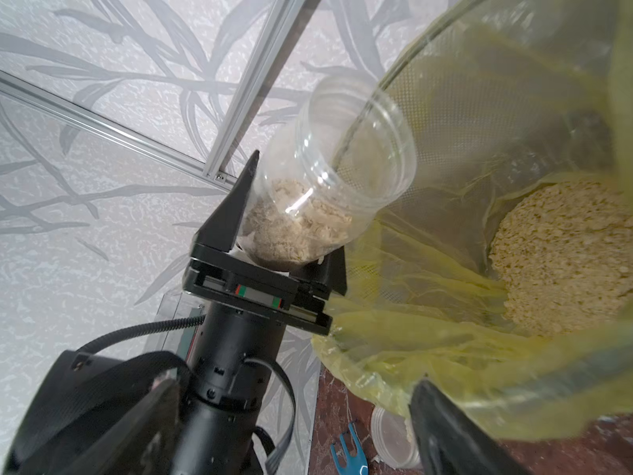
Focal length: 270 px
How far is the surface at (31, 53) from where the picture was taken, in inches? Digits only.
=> 17.2
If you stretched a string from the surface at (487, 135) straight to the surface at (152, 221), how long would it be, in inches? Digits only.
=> 25.4
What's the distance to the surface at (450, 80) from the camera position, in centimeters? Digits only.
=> 25.3
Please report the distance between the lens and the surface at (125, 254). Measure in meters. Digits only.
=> 0.556
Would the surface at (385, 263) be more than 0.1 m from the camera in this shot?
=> Yes.
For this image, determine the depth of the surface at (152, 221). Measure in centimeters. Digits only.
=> 59.9
